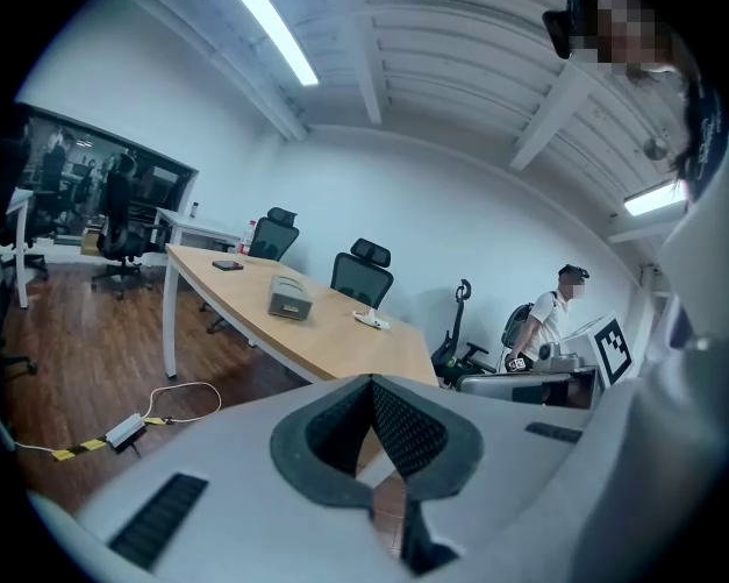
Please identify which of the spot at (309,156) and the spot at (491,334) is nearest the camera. spot at (491,334)
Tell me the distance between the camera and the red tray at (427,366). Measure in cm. Not in this picture
